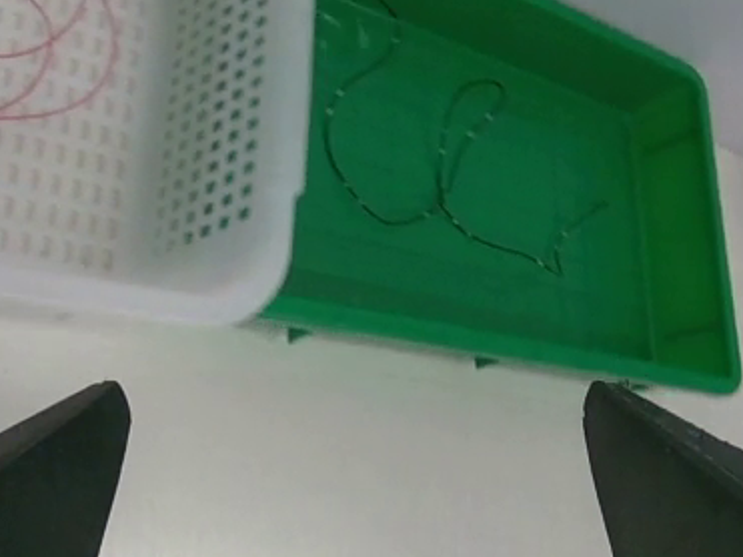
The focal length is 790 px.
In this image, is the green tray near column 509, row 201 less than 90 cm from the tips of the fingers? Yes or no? yes
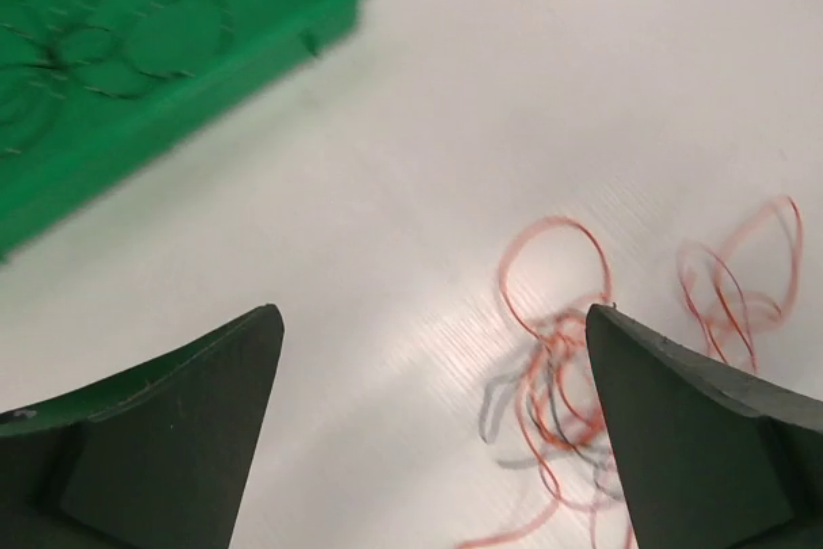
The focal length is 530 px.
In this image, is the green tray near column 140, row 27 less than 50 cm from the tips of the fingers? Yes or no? yes
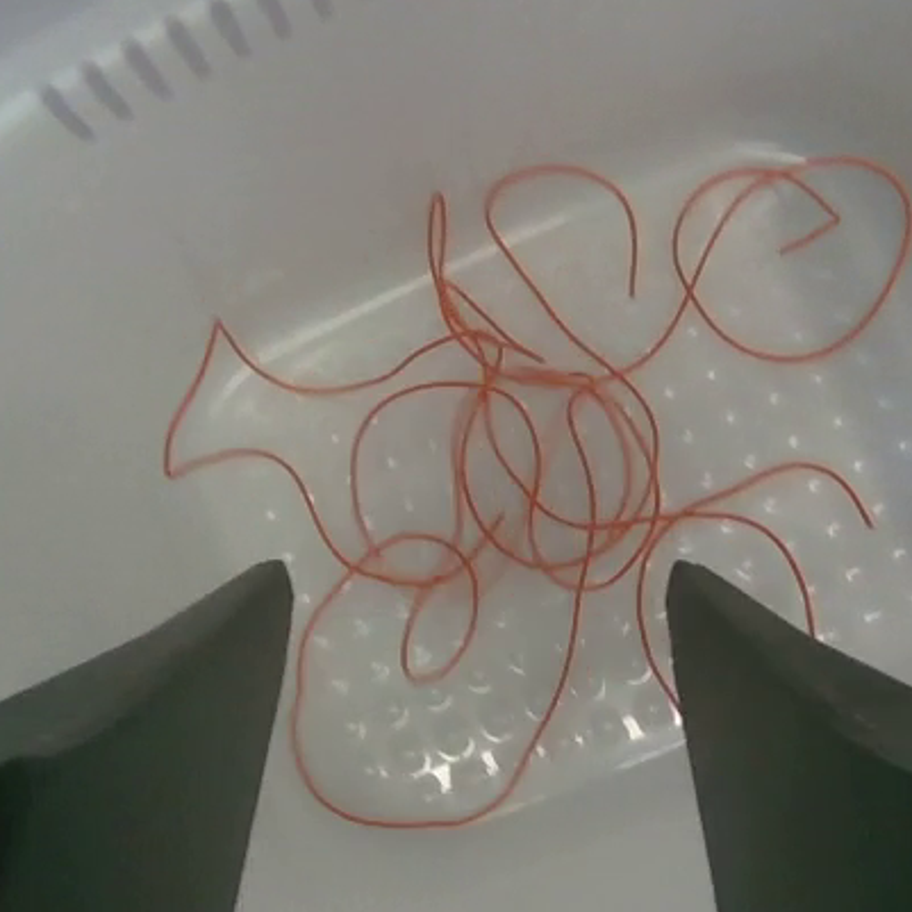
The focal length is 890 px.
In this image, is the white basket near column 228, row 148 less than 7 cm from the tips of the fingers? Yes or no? no
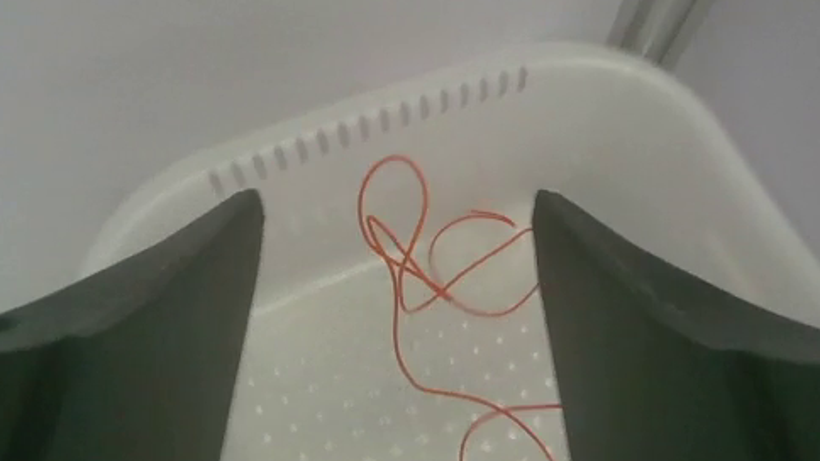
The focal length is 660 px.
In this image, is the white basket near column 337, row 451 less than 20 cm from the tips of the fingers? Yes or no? no
